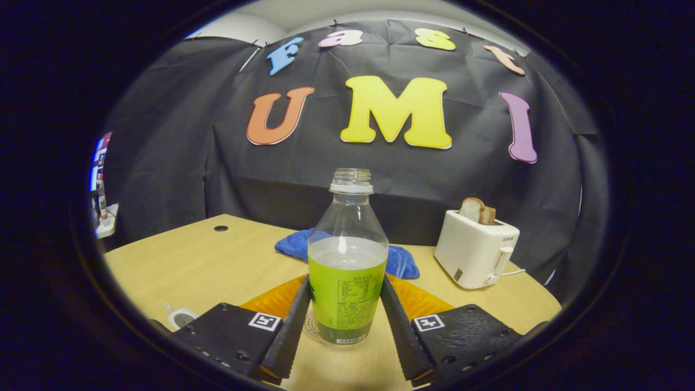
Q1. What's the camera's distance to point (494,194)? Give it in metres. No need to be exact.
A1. 0.43 m.

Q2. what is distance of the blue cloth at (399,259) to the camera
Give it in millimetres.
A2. It's 392 mm away.

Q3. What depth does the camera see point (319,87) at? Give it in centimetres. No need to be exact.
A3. Approximately 61 cm.

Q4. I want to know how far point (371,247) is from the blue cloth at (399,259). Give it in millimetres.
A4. Best guess: 328 mm.

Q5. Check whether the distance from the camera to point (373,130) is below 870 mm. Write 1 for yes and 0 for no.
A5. 1

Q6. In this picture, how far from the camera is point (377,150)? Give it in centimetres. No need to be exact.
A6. It's roughly 55 cm from the lens.

